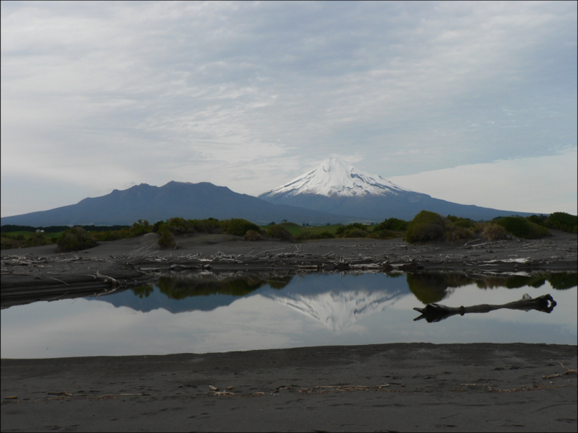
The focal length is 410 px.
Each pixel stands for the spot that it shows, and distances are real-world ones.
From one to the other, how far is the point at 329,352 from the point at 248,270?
1613cm

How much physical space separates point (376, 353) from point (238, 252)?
21825mm

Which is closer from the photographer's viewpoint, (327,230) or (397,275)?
(397,275)

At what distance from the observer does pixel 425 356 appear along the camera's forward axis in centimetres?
787

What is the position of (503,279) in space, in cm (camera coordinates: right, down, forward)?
(982, 290, 1877)

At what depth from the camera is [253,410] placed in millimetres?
4691

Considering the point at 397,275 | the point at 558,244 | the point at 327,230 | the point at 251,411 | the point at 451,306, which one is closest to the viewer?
the point at 251,411

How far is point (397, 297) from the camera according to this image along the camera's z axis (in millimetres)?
15133

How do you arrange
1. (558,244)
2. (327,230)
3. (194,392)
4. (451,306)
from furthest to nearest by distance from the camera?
1. (327,230)
2. (558,244)
3. (451,306)
4. (194,392)

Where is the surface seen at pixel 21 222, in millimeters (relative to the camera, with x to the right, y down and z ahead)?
(-46689, 1071, 71438)

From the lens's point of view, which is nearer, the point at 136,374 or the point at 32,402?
the point at 32,402

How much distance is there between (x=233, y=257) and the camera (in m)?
27.1

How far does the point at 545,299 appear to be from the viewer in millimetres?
12742

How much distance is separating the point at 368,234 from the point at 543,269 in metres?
21.1

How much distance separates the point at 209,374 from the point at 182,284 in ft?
41.8

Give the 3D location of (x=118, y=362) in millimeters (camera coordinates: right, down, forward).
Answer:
(-3160, 2706, 7574)

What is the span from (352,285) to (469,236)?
1717cm

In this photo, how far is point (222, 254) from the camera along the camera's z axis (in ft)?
90.9

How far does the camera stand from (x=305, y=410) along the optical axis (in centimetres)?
464

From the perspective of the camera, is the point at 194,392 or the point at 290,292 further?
the point at 290,292

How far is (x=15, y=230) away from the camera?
40.8m

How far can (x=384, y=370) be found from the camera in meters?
6.90

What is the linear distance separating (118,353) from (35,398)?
331 cm
